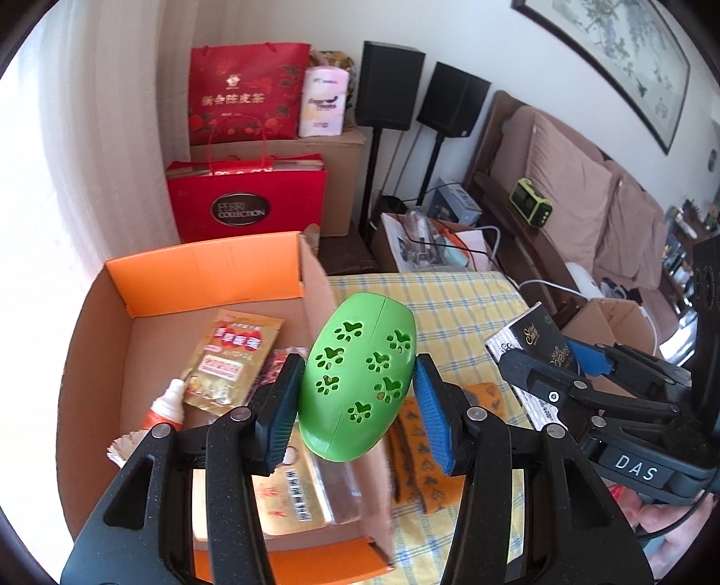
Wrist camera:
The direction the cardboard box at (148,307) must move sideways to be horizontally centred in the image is right.
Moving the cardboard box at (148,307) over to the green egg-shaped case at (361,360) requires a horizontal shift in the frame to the right.
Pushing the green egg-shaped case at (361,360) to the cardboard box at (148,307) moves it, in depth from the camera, farther
